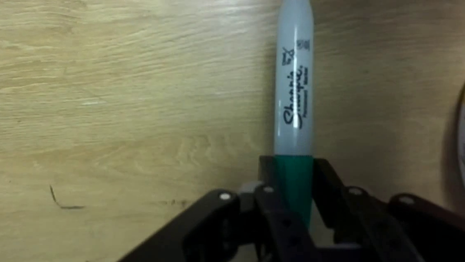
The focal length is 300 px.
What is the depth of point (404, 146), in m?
0.288
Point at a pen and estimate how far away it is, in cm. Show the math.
Pixel: (294, 68)
Endpoints: (275, 112), (312, 112)
Size in pixels = 312 - 275 = 37 px
Actual size ≈ 2.0 cm
Distance = focal length × actual size / size in pixels = 300 × 2.0 / 37 = 16.2 cm
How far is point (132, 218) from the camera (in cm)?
32.7
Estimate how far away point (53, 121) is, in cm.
29.3
